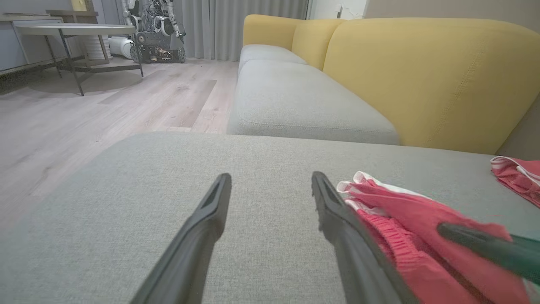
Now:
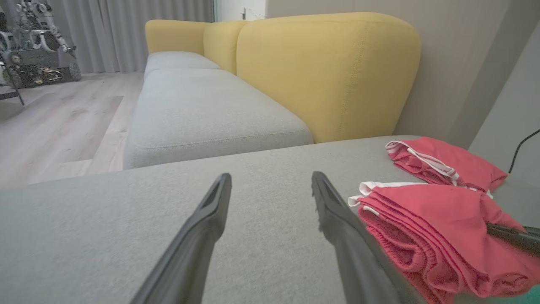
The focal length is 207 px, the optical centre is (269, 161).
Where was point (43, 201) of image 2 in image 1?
[190, 143]
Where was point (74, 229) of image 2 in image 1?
[217, 165]
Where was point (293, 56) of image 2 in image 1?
[393, 58]
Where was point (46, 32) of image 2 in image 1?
[166, 19]
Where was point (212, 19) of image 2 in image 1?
[305, 16]
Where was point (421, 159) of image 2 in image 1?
[532, 179]
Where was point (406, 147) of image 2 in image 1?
[515, 165]
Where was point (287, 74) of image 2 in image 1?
[381, 76]
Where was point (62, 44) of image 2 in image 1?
[176, 31]
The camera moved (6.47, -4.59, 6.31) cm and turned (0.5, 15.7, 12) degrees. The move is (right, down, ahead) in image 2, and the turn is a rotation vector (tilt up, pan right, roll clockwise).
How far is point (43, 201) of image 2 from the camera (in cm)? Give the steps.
In image 1: (190, 143)
Lens distortion: too large to triangulate
Estimated depth ≈ 27.7 cm
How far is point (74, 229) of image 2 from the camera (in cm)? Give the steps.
In image 1: (217, 165)
Lens distortion: too large to triangulate
Estimated depth ≈ 23.5 cm
